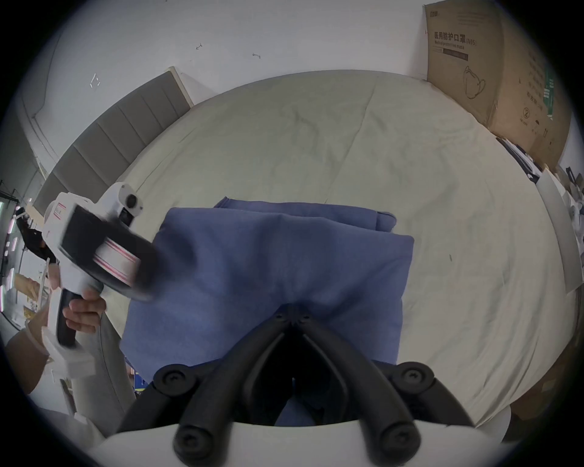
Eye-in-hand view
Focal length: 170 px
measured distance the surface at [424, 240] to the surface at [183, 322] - 22.7 centimetres.
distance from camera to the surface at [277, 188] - 19.1 centimetres.
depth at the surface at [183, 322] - 12.0 centimetres.
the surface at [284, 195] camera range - 18.3 centimetres.
